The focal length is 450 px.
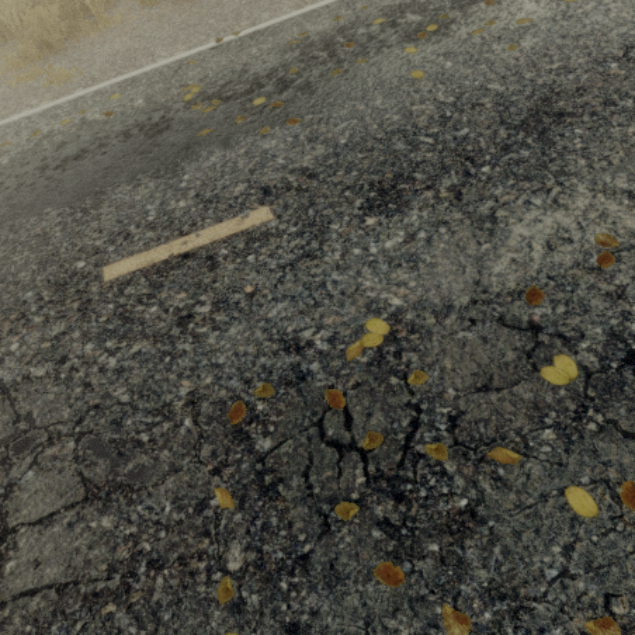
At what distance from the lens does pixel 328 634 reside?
85.6 inches

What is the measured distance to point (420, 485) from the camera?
251 cm

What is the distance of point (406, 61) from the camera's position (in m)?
4.87

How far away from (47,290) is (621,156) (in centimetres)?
466

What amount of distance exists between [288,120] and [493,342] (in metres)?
2.98

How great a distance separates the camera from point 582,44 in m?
4.58

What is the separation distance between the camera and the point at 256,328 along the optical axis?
3.17 meters

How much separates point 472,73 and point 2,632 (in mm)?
5658

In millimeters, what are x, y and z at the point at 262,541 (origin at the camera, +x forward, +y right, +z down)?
(2414, -312, 1235)

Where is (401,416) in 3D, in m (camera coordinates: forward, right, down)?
(2.73, 0.48, 0.59)

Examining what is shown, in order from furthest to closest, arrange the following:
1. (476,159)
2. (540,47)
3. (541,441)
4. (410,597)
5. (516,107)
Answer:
(540,47) → (516,107) → (476,159) → (541,441) → (410,597)

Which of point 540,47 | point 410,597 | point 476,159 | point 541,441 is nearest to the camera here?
point 410,597

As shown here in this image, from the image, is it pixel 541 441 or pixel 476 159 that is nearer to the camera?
pixel 541 441

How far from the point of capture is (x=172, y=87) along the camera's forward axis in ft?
17.6

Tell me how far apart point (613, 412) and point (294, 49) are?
5.01 metres

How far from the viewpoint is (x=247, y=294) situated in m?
3.34

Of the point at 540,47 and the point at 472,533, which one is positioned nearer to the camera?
the point at 472,533

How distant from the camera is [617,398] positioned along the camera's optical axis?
2.69m

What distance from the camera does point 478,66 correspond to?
15.1ft

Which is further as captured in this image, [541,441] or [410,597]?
[541,441]

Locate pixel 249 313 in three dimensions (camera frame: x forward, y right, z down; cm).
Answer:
(324, -51, -2)

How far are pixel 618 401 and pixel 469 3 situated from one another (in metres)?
4.85

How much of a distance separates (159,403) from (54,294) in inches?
60.3
